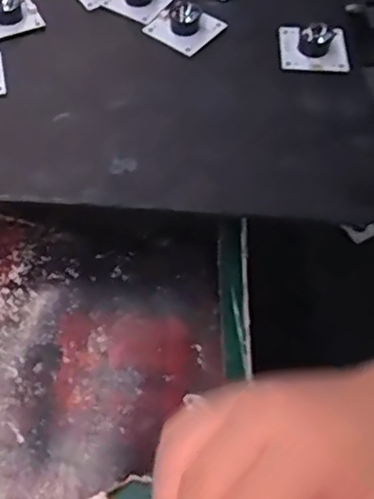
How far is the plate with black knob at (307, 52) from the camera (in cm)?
43.2
